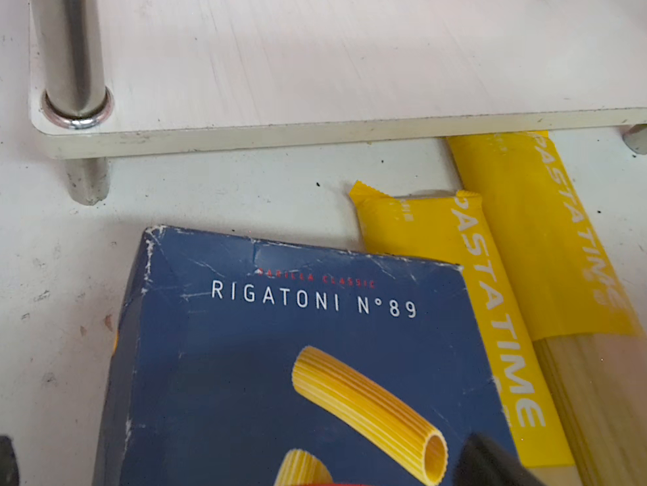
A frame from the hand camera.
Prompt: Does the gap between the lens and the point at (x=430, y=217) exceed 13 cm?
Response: Yes.

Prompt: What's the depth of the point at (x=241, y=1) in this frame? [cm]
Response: Roughly 25.2 cm.

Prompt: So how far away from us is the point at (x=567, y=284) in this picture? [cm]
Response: Roughly 29.5 cm.

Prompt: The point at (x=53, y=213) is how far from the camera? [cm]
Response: Roughly 21.8 cm.

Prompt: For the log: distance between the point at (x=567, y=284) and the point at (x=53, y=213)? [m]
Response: Roughly 0.297 m.

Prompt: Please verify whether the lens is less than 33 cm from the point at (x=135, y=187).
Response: Yes.

